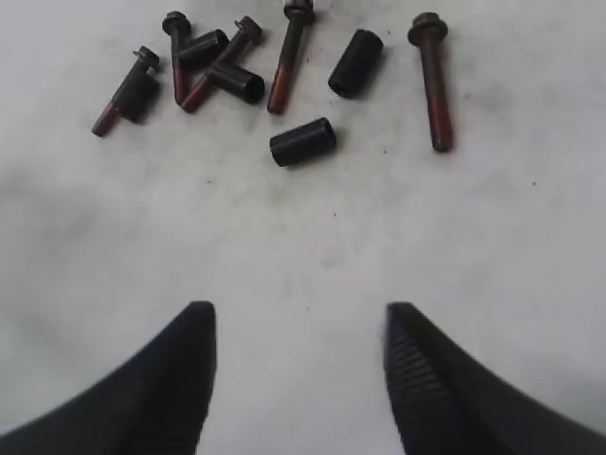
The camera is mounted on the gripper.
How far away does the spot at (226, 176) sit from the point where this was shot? roughly 28.4 cm
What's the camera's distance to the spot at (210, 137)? roughly 30.1 cm
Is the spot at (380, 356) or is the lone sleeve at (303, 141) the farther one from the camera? the lone sleeve at (303, 141)
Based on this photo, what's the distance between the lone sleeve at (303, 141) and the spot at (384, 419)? roughly 13.9 cm
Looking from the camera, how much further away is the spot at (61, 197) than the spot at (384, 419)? roughly 14.1 cm
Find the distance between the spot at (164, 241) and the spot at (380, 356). roughly 14.9 cm
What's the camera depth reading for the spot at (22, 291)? roughly 32.2 cm
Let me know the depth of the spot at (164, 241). roughly 28.6 cm
